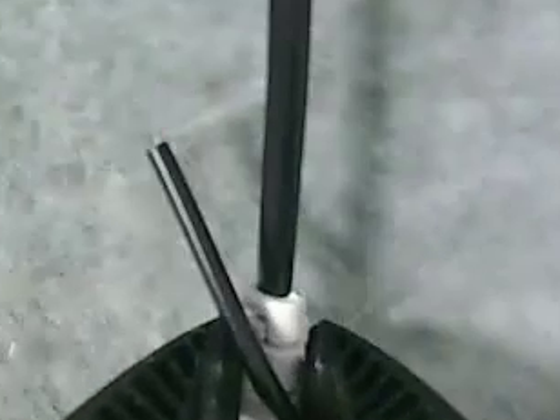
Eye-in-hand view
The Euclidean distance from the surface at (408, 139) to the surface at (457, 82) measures 1.1 cm.
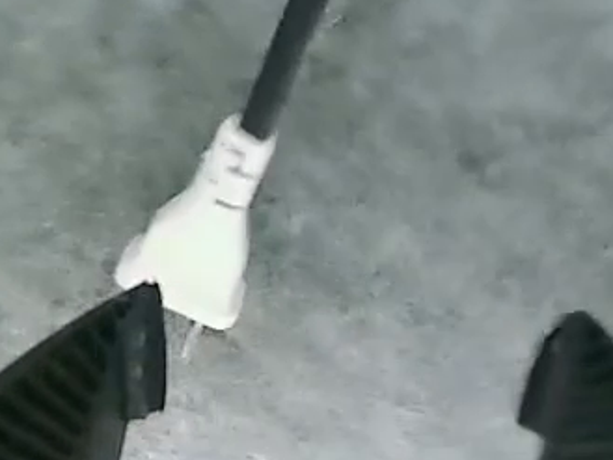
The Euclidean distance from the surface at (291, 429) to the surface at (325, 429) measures 0.7 cm.
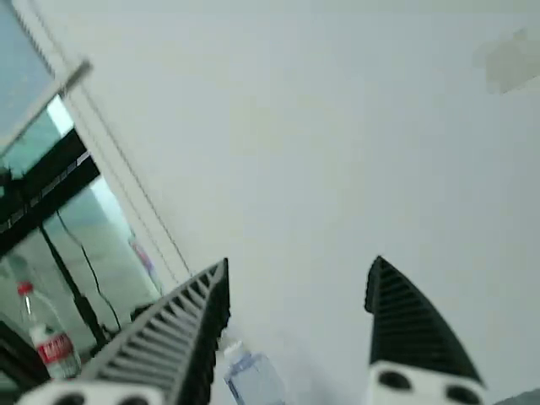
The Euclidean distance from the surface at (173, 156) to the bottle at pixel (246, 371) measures 38.5 cm.
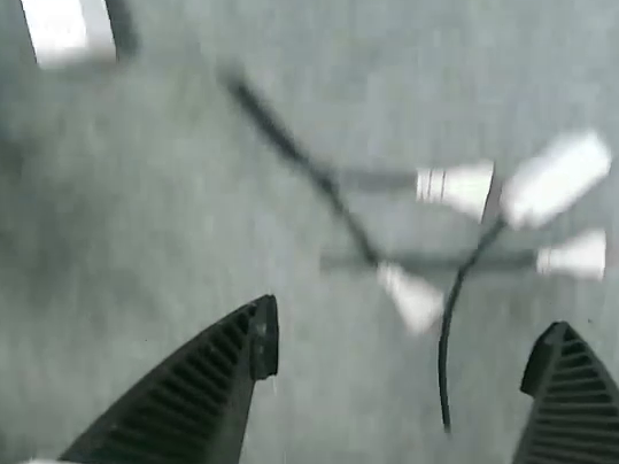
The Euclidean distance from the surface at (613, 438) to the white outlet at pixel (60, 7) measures 25.7 cm.
